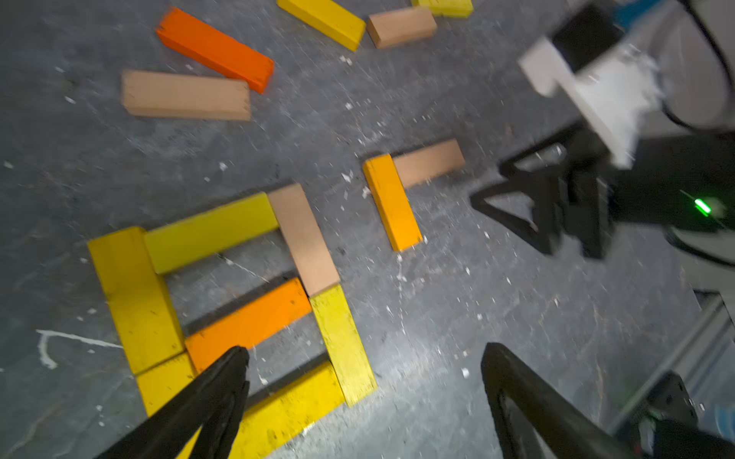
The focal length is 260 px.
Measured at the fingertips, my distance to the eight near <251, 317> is 0.14 meters.
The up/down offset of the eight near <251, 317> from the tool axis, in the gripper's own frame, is 0.06 meters down.
